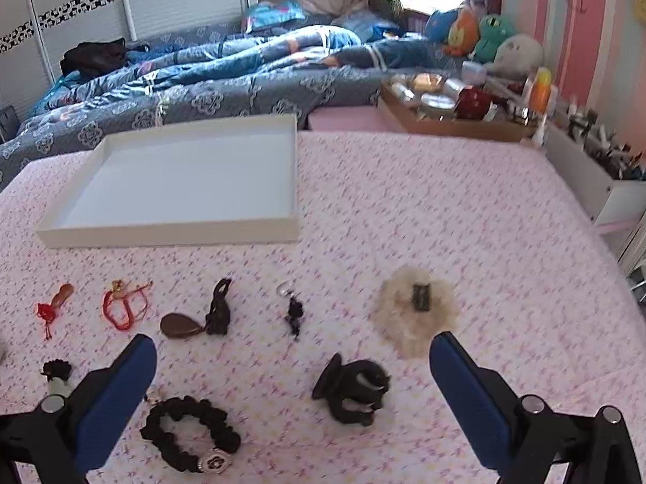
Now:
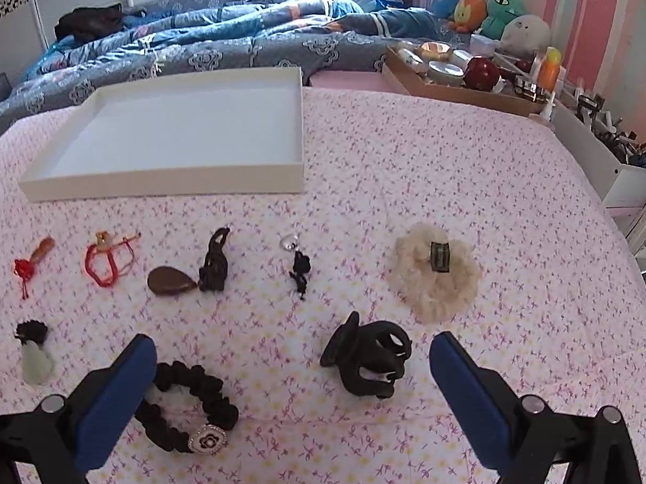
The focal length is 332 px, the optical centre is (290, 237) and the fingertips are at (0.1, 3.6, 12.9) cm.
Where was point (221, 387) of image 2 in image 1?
[225, 417]
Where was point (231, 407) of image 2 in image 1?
[234, 435]
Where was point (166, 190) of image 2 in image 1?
[174, 241]
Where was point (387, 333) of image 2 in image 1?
[368, 371]
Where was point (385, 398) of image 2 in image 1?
[368, 425]
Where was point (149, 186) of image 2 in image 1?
[158, 238]
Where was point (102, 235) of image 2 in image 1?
[117, 283]
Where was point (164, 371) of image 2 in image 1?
[176, 405]
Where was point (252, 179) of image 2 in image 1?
[251, 230]
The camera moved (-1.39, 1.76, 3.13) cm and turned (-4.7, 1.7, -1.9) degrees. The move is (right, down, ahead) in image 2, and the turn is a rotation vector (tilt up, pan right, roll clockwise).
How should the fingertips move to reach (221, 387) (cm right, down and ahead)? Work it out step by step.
Match in image 1: (225, 417)
Lens distortion: too large to triangulate
Depth by eye ~ 18.0 cm
Right of the camera ~ -4.1 cm
Down from the camera ~ 8.9 cm
Offset = (right, down, depth) - fingertips = (-4.1, 8.9, 18.0) - (0.1, 3.6, 12.9) = (-4.2, 5.3, 5.1) cm
Between the fingers? no
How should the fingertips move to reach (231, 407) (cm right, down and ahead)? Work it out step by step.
Match in image 1: (234, 435)
Lens distortion: too large to triangulate
Depth by eye ~ 17.0 cm
Right of the camera ~ -3.4 cm
Down from the camera ~ 9.8 cm
Offset = (right, down, depth) - fingertips = (-3.4, 9.8, 17.0) - (0.1, 3.6, 12.9) = (-3.5, 6.2, 4.1) cm
Between the fingers? no
